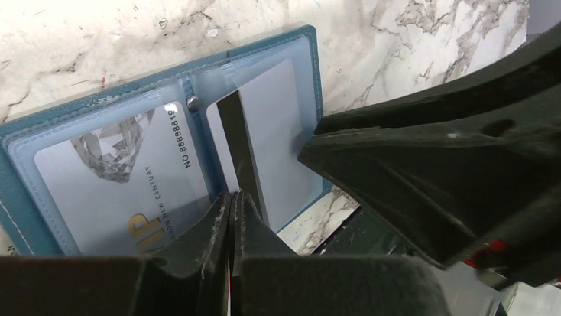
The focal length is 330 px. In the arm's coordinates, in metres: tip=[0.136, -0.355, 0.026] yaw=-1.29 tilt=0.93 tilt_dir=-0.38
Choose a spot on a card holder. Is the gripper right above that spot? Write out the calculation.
Card holder: at (62, 168)
Spot straight below the gripper: (215, 192)
Error right in the image: about -0.066 m
Error up in the image: about 0.022 m
Image right, in the arm's axes = (cos(yaw), sin(yaw)) = (cos(-1.29), sin(-1.29)) = (0.277, -0.961)
Image up, in the arm's axes = (-sin(yaw), cos(yaw)) = (0.961, 0.277)
Move = error right * image right + error up * image up = -0.066 * (0.277, -0.961) + 0.022 * (0.961, 0.277) = (0.003, 0.070) m
Target = tip + move = (0.136, -0.355) + (0.003, 0.070) = (0.139, -0.285) m
Distance to move = sqrt(0.003^2 + 0.070^2) = 0.070 m
Lined up (within 0.02 m)? 0.070 >= 0.02, so no
